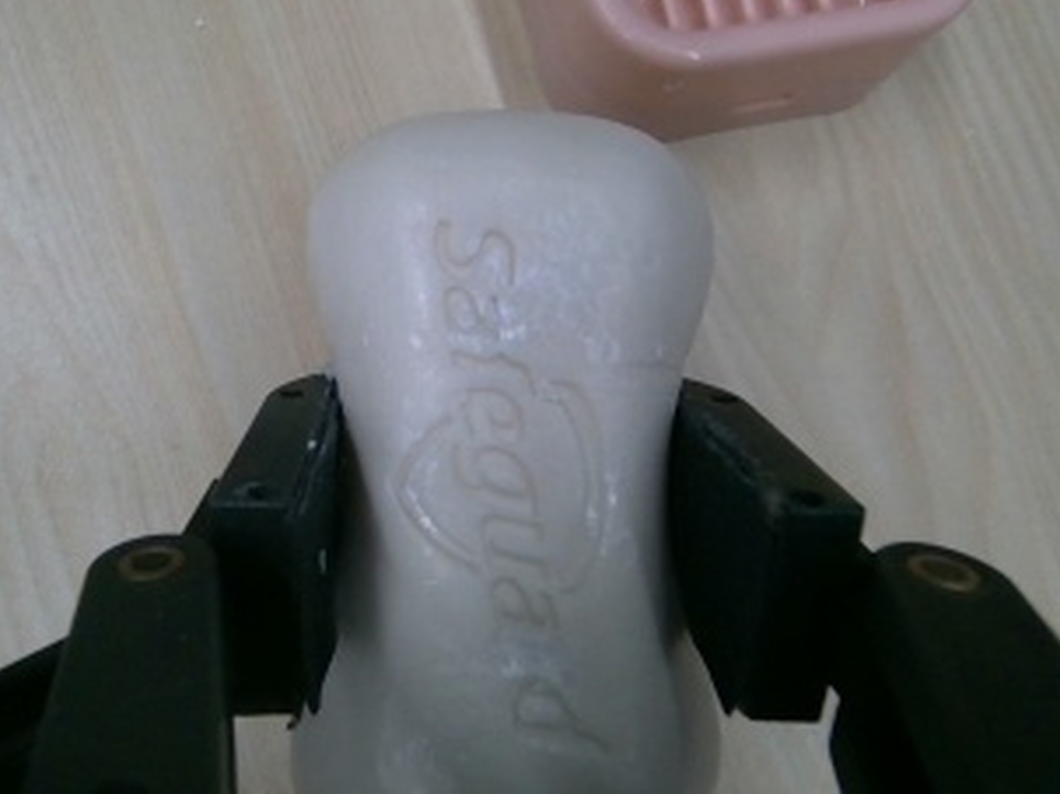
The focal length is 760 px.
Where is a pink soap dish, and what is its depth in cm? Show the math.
Pixel: (687, 43)
Endpoints: (533, 47), (911, 47)
Apparent size = 911 − 533 = 378 px
Physical size ≈ 7.6 cm
Depth = focal length × physical size ÷ apparent size = 760 × 7.6 ÷ 378 = 15.3 cm
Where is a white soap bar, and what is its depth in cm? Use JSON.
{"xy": [512, 225], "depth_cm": 7.0}
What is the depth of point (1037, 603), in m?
0.172
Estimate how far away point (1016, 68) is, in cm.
18.5
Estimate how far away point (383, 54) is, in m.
0.173
